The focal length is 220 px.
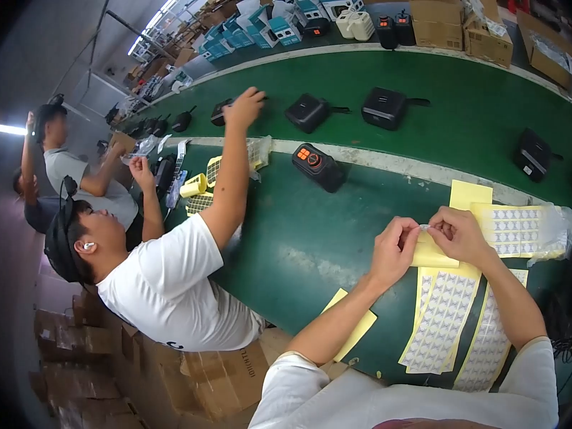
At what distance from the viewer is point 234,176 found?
1.625 ft

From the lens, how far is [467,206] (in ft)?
0.997

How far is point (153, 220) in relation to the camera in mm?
691

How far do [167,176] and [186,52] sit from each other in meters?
2.420

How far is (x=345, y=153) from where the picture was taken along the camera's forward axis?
0.471m

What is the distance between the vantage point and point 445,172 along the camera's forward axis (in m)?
0.343

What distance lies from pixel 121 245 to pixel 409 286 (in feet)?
2.259

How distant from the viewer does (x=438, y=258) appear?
0.945ft

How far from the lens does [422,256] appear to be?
29.8 centimetres

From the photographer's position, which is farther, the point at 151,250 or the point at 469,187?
the point at 151,250

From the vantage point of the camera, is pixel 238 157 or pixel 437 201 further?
pixel 238 157

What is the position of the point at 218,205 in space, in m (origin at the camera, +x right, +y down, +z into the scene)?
(-0.153, -0.021, 0.480)

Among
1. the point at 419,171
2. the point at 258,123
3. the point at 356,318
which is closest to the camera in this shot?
the point at 356,318

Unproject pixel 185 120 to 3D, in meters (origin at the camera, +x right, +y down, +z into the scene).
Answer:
(-0.496, -0.458, 0.925)

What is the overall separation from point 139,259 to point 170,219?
0.420m

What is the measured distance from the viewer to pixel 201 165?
751 millimetres

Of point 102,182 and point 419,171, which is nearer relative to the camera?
point 419,171

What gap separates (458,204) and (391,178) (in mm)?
147

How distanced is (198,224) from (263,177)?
0.214m

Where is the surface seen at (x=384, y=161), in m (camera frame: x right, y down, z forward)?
(0.206, -0.112, 0.417)

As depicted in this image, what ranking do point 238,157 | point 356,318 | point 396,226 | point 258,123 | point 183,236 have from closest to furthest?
point 396,226 < point 356,318 < point 183,236 < point 238,157 < point 258,123

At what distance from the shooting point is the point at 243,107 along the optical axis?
53.7cm

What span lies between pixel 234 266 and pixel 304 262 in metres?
0.197
